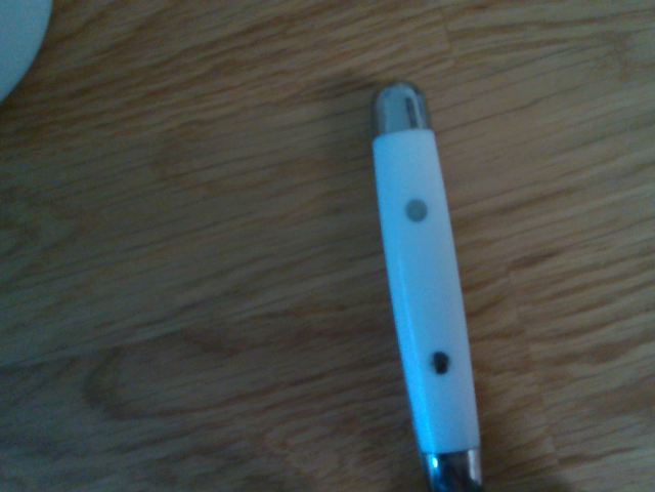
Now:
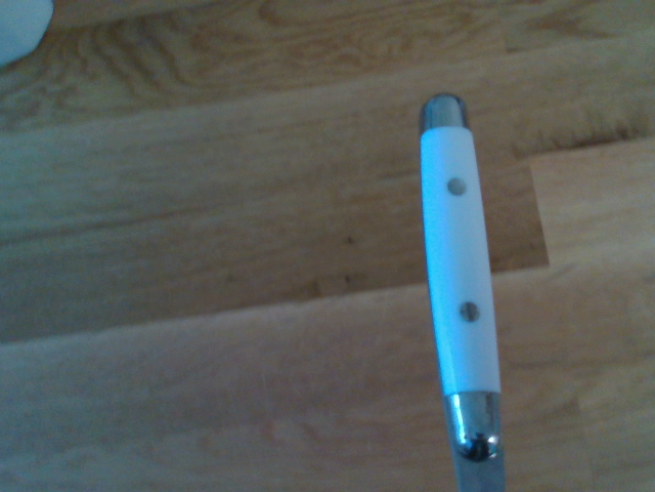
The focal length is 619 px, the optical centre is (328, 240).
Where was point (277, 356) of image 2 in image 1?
out of view
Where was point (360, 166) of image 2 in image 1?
out of view
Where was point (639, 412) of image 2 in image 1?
out of view
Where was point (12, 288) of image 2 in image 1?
out of view
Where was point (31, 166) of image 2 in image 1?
out of view
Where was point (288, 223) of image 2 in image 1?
out of view
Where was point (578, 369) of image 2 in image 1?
out of view
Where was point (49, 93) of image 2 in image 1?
out of view
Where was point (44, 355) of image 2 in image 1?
out of view
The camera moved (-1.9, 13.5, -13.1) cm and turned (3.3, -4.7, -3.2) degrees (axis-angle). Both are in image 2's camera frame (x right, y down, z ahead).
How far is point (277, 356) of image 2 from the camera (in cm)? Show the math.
In image 1: out of view, so can't triangulate
Depth by eye ≈ 26.1 cm
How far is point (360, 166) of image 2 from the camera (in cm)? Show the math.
In image 1: out of view, so can't triangulate
Depth by eye ≈ 27.0 cm
